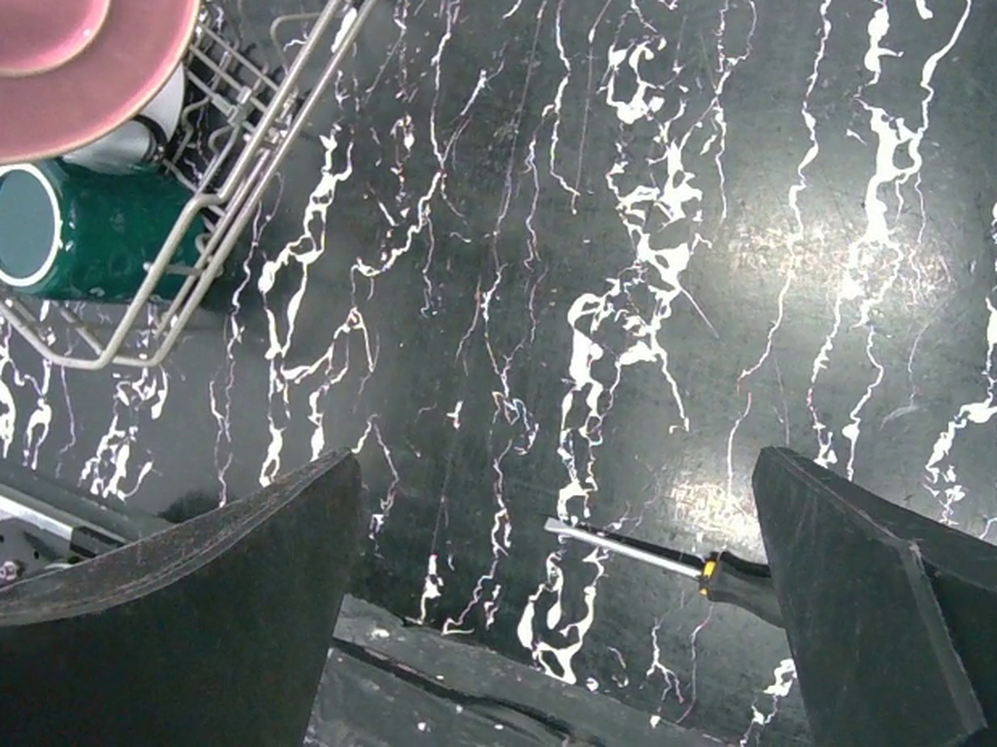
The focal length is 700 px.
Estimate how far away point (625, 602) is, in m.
0.380
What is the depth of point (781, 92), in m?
0.343
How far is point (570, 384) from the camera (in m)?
0.386
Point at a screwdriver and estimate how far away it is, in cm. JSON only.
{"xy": [731, 578], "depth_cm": 34.4}
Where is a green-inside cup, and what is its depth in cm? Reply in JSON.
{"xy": [76, 223], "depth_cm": 37.9}
